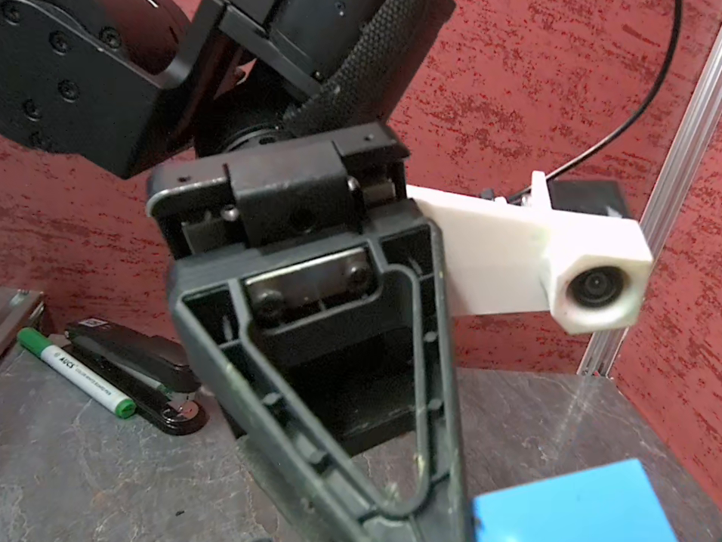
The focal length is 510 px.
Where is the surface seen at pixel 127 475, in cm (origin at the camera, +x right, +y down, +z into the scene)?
(-16.9, 14.7, 44.7)

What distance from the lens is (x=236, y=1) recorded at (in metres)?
0.193

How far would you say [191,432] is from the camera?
0.494 meters

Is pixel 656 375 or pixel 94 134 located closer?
pixel 94 134

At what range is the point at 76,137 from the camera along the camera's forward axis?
198 mm

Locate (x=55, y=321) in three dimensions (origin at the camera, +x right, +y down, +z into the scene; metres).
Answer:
(-0.316, 0.053, 0.659)

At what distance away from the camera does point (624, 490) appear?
3.65 inches

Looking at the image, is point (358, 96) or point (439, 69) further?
point (439, 69)

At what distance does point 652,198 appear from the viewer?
65.7cm

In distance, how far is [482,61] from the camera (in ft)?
1.875

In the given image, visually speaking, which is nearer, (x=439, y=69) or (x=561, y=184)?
(x=561, y=184)

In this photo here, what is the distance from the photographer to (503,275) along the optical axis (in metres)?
0.166

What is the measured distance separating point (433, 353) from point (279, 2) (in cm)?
13.7

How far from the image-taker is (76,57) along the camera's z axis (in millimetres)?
187

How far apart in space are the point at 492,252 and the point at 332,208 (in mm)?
57

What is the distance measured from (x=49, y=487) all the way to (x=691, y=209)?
0.731 metres

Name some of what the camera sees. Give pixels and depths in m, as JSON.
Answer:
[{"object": "black stapler", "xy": [134, 370], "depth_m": 0.504}, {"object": "green marker", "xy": [78, 374], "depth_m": 0.517}]

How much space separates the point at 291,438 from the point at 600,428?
0.605 meters
